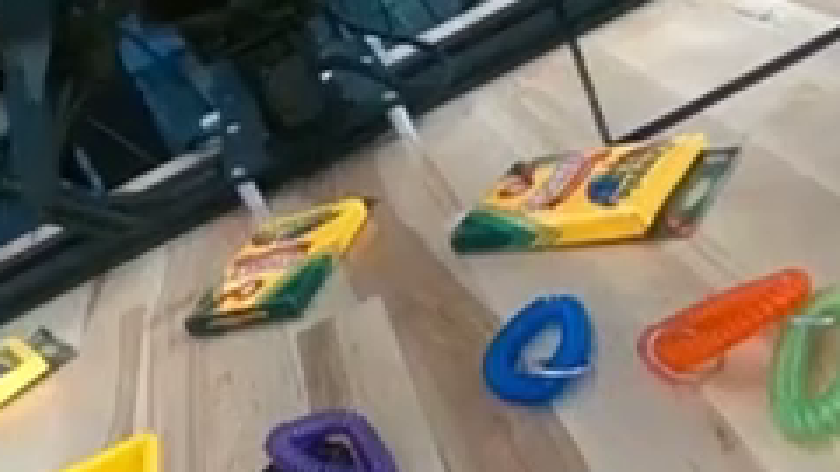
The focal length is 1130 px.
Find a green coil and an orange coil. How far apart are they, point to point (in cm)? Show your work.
Green coil: pixel (813, 417), depth ≈ 32.6 cm
Orange coil: pixel (736, 312), depth ≈ 37.9 cm
Offset across the image ≈ 3.1 cm
Depth offset = 37.9 - 32.6 = 5.3 cm
Distance = sqrt(offset across the image^2 + depth offset^2) = sqrt(3.1^2 + 5.3^2) = 6.1 cm
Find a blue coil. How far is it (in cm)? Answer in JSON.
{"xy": [526, 382], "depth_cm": 40.6}
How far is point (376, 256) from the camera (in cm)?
57.6
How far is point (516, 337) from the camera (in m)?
0.436
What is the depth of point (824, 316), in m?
0.355
